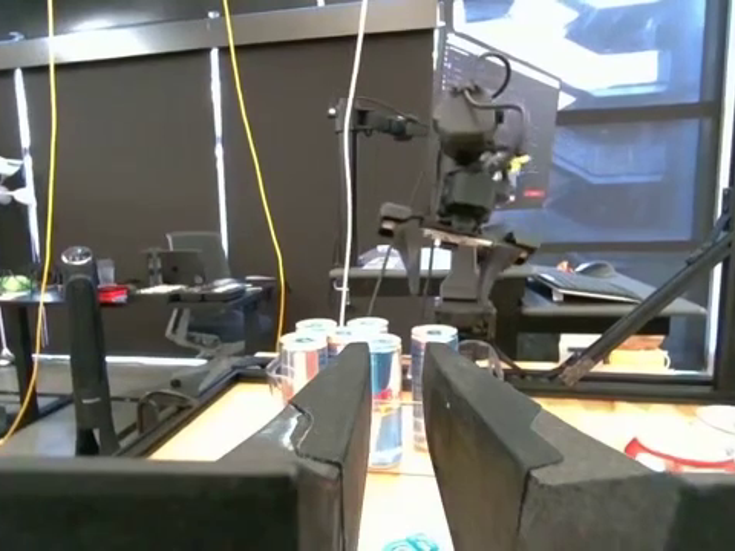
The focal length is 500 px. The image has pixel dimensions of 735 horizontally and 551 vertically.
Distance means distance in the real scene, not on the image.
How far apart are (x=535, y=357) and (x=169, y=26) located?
120.05 inches

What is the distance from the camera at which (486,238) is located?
574mm

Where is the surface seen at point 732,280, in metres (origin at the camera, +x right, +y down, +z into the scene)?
(0.496, 0.007, 0.702)

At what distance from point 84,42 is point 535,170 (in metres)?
3.08

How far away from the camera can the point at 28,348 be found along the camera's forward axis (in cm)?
248.0

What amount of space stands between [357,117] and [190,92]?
227.6 centimetres

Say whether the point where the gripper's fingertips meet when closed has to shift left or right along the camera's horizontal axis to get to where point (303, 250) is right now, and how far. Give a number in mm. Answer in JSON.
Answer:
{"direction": "left", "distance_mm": 404}

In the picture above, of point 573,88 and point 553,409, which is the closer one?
point 553,409

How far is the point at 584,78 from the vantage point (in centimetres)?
304.2

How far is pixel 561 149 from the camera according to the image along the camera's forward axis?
309.1 cm

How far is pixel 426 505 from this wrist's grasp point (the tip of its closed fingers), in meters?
0.40

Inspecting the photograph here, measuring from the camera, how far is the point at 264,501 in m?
0.03

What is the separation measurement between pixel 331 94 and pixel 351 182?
205.1cm

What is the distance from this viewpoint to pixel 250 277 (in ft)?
9.93

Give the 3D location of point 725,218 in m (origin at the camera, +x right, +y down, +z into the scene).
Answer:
(0.485, -0.078, 0.702)

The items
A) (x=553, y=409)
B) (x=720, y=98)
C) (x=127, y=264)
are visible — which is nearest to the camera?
(x=553, y=409)

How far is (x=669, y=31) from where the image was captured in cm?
297.4

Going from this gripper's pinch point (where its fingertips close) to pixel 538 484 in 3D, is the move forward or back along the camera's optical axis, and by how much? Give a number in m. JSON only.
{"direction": "back", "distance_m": 0.055}

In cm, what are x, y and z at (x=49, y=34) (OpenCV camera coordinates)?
(-206.2, -156.6, 307.8)

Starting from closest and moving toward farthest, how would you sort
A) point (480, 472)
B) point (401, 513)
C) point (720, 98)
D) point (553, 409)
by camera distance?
1. point (480, 472)
2. point (401, 513)
3. point (553, 409)
4. point (720, 98)

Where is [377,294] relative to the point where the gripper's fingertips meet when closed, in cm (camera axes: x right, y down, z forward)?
(1.6, 2.2, 97.9)

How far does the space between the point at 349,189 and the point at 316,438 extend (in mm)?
1075

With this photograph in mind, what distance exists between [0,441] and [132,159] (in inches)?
71.24

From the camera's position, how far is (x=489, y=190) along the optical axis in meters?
0.53

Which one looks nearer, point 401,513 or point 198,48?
point 401,513

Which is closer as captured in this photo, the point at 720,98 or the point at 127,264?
the point at 127,264

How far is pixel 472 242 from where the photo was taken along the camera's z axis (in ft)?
1.89
